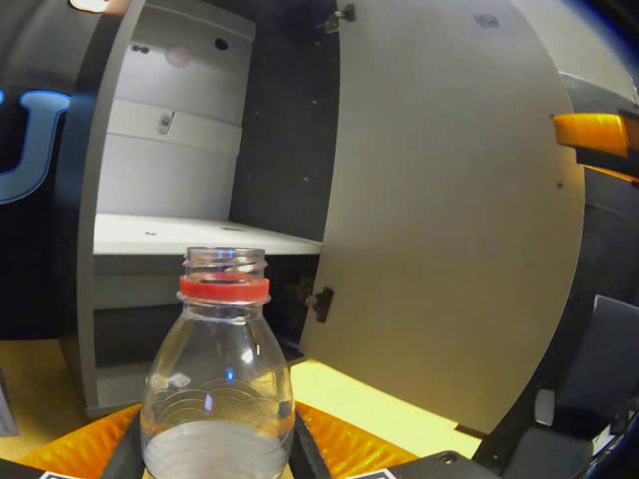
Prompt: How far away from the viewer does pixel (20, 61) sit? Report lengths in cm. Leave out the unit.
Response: 33.6

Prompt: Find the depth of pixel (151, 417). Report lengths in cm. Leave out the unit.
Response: 8.0

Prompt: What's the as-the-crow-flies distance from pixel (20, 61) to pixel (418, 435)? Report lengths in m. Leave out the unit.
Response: 1.186

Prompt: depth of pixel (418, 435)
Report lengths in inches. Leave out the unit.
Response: 18.9

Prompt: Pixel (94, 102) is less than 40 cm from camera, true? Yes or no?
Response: Yes

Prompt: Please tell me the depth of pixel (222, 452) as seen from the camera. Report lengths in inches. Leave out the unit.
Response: 3.0

